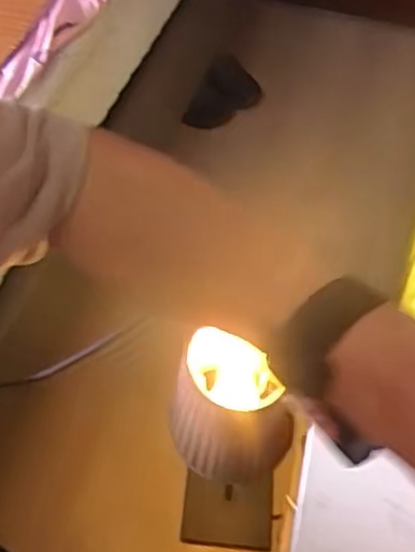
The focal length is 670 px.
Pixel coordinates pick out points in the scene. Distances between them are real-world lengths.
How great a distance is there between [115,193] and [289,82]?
145.7 cm

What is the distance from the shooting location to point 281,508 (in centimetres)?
104.6

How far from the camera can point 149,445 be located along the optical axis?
42.89 inches

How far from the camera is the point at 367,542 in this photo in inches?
24.46

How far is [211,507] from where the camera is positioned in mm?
1050

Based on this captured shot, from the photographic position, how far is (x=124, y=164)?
1.108ft

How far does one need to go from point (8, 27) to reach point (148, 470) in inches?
27.49

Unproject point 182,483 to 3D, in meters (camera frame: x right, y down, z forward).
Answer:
(-0.040, 0.320, 1.101)

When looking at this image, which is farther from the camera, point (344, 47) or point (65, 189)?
point (344, 47)

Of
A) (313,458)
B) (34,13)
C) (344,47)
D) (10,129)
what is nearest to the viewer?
(10,129)

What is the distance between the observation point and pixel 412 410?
277 mm

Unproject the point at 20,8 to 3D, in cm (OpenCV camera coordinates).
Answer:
(-26.1, -37.3, 89.1)

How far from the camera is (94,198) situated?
1.121 ft

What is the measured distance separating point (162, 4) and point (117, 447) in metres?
0.720

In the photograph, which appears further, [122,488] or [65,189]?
[122,488]

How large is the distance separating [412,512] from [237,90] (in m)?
1.061

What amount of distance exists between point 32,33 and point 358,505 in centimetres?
68.9

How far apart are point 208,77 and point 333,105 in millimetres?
376

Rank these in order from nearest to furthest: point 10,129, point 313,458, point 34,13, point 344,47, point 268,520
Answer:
1. point 10,129
2. point 313,458
3. point 34,13
4. point 268,520
5. point 344,47

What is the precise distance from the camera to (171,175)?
34.2 cm

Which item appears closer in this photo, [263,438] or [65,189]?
[65,189]

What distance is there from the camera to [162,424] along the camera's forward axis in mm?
1081

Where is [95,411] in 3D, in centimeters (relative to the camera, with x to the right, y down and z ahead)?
(-17.4, 20.6, 107.2)
